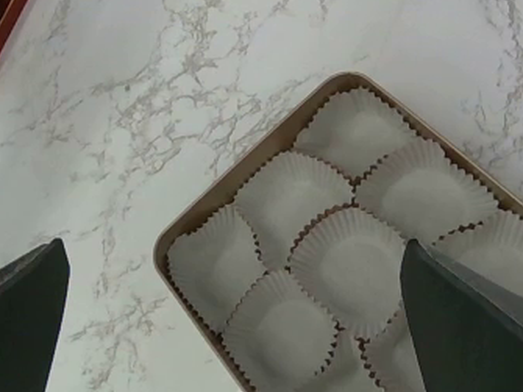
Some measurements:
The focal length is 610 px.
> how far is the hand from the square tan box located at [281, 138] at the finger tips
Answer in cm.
27.0 centimeters
